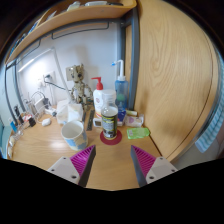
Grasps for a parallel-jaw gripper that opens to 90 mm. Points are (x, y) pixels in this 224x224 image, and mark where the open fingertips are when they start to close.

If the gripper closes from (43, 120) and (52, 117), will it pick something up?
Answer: No

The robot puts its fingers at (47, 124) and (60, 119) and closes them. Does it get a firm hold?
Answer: No

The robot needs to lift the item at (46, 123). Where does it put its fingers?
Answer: [[41, 125], [52, 120]]

